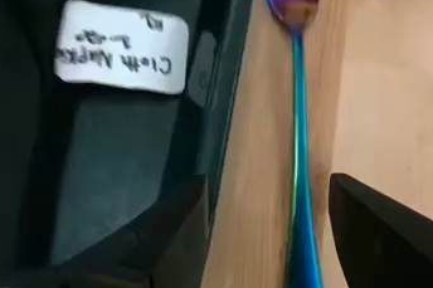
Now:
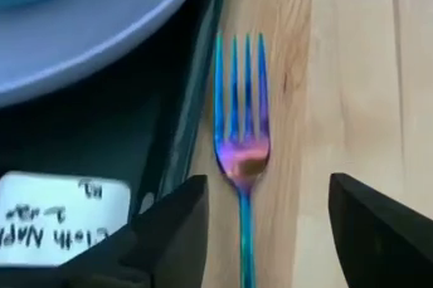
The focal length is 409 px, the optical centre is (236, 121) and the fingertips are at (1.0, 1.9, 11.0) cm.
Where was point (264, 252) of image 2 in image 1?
[313, 87]
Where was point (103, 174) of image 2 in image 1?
[161, 8]
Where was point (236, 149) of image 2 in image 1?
out of view
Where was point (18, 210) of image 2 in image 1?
[85, 35]
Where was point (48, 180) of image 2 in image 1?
[110, 10]
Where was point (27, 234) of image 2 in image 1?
[97, 56]
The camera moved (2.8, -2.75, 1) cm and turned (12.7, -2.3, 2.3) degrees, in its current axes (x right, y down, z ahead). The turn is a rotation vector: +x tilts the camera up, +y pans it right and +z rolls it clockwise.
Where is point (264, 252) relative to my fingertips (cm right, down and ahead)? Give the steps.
Match in image 1: (313, 87)
Lens distortion: small
Corrected for the turn = (313, 87) rotated by (-12.7, 2.3, -2.3) degrees = (331, 175)
Parallax in y = 175 - 252 = -77 px
Pixels from centre = 175 - 121 = 54 px
Depth = (focal length * move down - pixels from centre * move ahead) / parallax = (409 * (-2.75) - 54 * 1) / (-77) = (-1124.75 - 54) / (-77) = -1178.75 / (-77) = 15.3 cm
Right of the camera = (x - centre x) * depth / focal length = (264 - 236) * 15.3 / 409 = 1.0 cm
Down from the camera = (y - centre y) * depth / focal length = (252 - 121) * 15.3 / 409 = 4.9 cm
Offset = (right, down, depth) - fingertips = (1.0, 4.9, 15.3) - (1.0, 1.9, 11.0) = (0.0, 3.0, 4.3) cm
Between the fingers? no
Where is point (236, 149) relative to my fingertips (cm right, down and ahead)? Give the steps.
Match in image 1: out of view, so can't triangulate
Depth ≈ 17.5 cm
Right of the camera = (x - centre x) * depth / focal length = (236 - 236) * 17.5 / 409 = 0.0 cm
Down from the camera = (y - centre y) * depth / focal length = (149 - 121) * 17.5 / 409 = 1.2 cm
Offset = (right, down, depth) - fingertips = (0.0, 1.2, 17.5) - (1.0, 1.9, 11.0) = (-1.0, -0.7, 6.5) cm
Between the fingers? no
